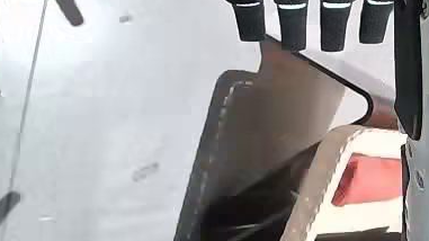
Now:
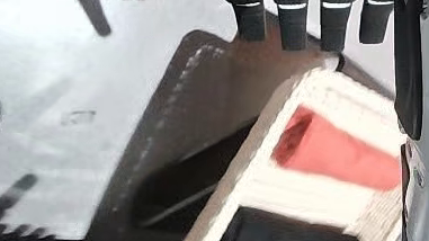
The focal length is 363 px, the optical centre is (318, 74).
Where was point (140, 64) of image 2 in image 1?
[184, 113]
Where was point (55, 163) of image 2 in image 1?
[131, 214]
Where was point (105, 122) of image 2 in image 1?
[164, 169]
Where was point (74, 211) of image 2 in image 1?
out of view
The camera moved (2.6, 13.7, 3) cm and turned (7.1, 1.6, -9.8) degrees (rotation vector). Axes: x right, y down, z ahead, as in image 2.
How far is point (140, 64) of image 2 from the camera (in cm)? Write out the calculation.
Match in image 1: (184, 113)
Lens distortion: small
Corrected for the turn = (184, 113) rotated by (-7.1, -1.6, 9.8) degrees = (161, 135)
Parallax in y = 135 - 64 = 71 px
Pixels from centre = 135 - 74 = 61 px
Depth = (focal length × move down - pixels from centre × move ahead) / parallax = (363 × 13.7 - 61 × 3) / 71 = (4973.1 - 183) / 71 = 4790.1 / 71 = 67.5 cm
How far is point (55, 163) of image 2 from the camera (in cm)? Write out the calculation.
Match in image 1: (131, 214)
Lens distortion: small
Corrected for the turn = (131, 214) rotated by (-7.1, -1.6, 9.8) degrees = (81, 233)
Parallax in y = 233 - 163 = 70 px
Pixels from centre = 233 - 74 = 159 px
Depth = (focal length × move down - pixels from centre × move ahead) / parallax = (363 × 13.7 - 159 × 3) / 70 = (4973.1 - 477) / 70 = 4496.1 / 70 = 64.2 cm
